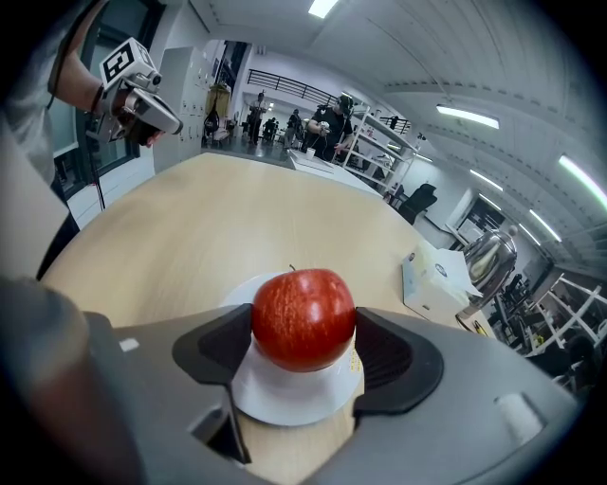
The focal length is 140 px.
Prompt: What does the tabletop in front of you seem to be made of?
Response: The tabletop seems to be made of light-coloured wood or a wood-look laminate.

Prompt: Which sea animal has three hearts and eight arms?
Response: An octopus

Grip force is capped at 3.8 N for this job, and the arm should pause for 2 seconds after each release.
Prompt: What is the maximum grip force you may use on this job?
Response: The maximum grip force is 3.8 N.

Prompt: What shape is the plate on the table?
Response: Round

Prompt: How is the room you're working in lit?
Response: By bright overhead strip lights

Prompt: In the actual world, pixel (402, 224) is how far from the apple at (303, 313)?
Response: 66.1 cm

